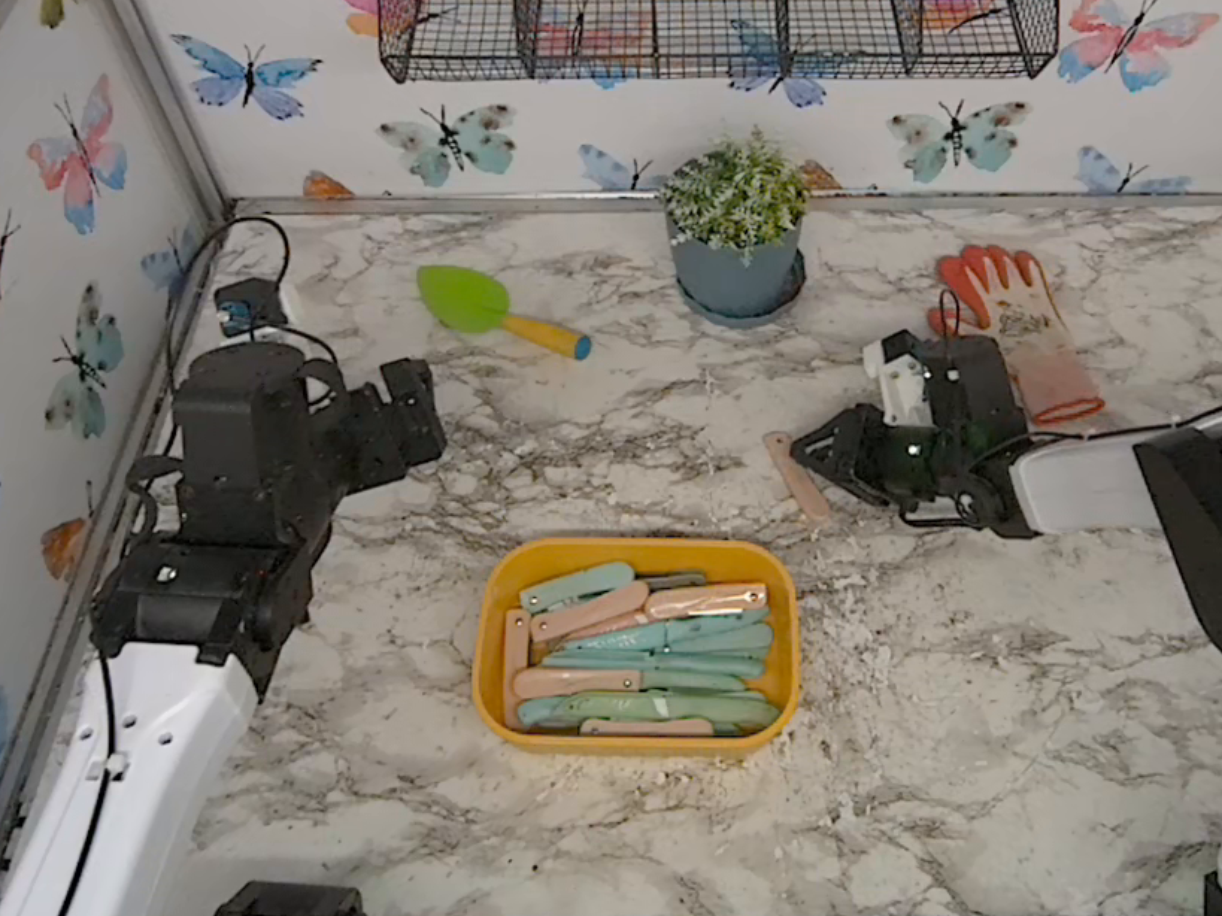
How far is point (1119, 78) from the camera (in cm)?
116.0
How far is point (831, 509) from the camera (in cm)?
99.1
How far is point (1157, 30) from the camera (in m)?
1.117
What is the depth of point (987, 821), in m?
0.835
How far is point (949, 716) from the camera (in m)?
0.880
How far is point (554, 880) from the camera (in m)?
0.809
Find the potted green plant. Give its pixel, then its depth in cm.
(736, 208), 101.0 cm
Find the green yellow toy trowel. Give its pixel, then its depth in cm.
(470, 299), 116.1 cm
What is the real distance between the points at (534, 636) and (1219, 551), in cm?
54.1
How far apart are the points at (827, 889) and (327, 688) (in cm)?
41.4
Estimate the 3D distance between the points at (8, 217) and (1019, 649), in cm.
91.0
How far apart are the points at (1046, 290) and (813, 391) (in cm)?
26.5
